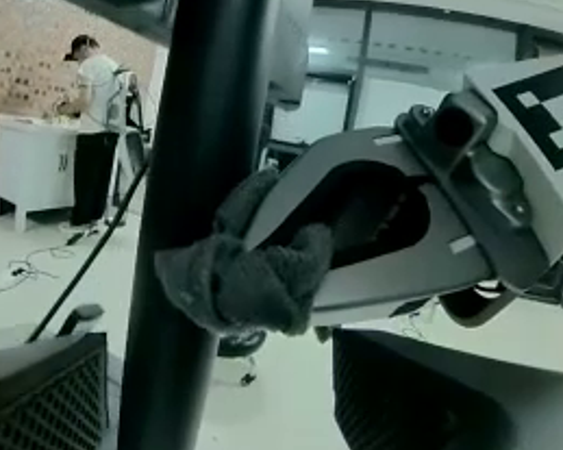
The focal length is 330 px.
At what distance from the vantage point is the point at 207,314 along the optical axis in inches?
4.28

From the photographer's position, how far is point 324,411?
1231 millimetres

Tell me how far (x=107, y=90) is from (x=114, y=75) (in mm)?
146

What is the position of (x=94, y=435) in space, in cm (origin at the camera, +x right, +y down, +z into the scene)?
(-4.6, 5.8, 7.2)

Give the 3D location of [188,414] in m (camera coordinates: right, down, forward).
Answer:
(-0.047, 0.104, 0.164)

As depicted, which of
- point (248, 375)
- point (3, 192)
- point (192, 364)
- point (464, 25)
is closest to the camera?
point (192, 364)

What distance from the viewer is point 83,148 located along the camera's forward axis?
90.82 inches

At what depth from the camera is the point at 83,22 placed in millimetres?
2329

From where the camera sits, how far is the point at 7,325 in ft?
3.54

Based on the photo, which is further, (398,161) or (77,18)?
(77,18)

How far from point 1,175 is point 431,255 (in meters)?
2.87

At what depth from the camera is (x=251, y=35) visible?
133 millimetres

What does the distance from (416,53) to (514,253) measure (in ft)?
12.37

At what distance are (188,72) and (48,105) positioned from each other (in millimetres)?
3075

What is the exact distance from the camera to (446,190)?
14.7cm

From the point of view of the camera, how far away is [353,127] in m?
3.35

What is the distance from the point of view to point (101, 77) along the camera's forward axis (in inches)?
92.79

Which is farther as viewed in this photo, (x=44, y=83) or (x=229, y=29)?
(x=44, y=83)

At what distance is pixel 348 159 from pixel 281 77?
0.30 m

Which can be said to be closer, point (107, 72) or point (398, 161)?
point (398, 161)

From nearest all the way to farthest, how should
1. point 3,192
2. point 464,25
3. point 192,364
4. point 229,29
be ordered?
1. point 229,29
2. point 192,364
3. point 3,192
4. point 464,25

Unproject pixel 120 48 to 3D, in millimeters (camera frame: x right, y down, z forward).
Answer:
(-1633, -1818, 2813)

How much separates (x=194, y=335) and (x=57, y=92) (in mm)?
3149
